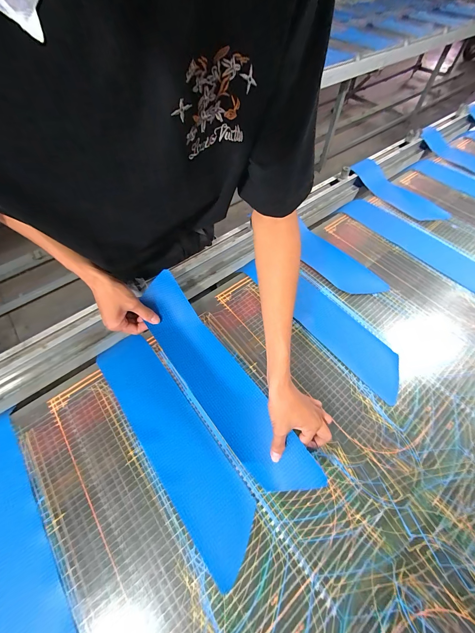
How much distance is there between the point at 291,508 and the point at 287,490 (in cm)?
3.1

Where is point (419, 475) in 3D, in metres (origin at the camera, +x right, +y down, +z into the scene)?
(0.308, 0.269, 0.420)

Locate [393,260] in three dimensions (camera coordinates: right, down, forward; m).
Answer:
(0.416, -0.151, 0.663)

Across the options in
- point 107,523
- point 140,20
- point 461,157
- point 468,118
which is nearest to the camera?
point 140,20

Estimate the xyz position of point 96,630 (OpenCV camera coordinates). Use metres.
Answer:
(-0.186, 0.414, 0.327)

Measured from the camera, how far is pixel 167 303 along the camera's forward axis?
51.6 cm

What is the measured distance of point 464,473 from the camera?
0.424 m

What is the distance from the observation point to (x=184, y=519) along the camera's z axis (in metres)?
0.387

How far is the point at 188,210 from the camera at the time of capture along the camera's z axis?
36.1 centimetres

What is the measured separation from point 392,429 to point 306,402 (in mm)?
194

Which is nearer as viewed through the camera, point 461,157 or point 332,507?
point 332,507

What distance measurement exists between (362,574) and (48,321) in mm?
1743

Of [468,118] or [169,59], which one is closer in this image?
[169,59]

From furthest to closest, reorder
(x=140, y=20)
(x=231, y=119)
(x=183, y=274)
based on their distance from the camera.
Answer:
(x=183, y=274) > (x=231, y=119) > (x=140, y=20)

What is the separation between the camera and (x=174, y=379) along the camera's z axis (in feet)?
1.645

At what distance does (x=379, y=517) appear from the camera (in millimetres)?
389

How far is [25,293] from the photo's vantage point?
5.076ft

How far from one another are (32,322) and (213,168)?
166.8 centimetres

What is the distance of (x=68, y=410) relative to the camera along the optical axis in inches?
18.67

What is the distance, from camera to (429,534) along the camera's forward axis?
1.248 ft

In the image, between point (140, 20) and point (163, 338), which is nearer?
point (140, 20)

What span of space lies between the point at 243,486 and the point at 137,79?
20.71 inches

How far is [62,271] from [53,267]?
0.060 m
